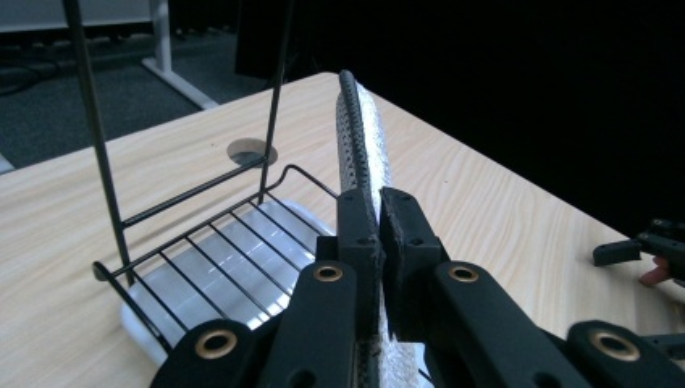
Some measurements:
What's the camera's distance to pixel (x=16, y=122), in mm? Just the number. 1269
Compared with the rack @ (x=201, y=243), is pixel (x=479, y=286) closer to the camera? yes
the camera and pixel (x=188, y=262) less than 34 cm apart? yes
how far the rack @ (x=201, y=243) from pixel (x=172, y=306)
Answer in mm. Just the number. 49
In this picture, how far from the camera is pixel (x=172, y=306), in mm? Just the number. 209
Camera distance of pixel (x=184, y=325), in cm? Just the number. 20.3
